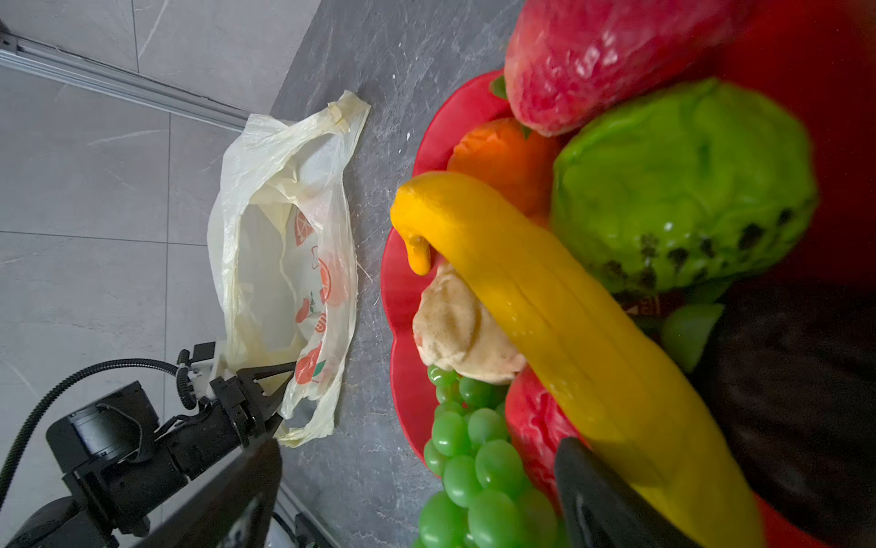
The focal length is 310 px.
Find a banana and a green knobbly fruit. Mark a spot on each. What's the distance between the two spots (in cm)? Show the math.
Banana: at (545, 322), depth ≈ 9.1 cm
Green knobbly fruit: at (683, 185), depth ≈ 8.6 cm
Difference in the image plane ≈ 5.2 cm
Depth difference = 9.1 - 8.6 = 0.5 cm
Distance = sqrt(difference in the image plane^2 + depth difference^2) = sqrt(5.2^2 + 0.5^2) = 5.2 cm
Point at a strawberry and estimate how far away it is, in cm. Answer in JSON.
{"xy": [607, 51], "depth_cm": 9.3}
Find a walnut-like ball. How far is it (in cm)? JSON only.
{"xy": [459, 327], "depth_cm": 13.9}
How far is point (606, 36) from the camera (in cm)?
9.2
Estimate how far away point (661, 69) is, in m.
0.092
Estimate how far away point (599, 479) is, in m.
0.072
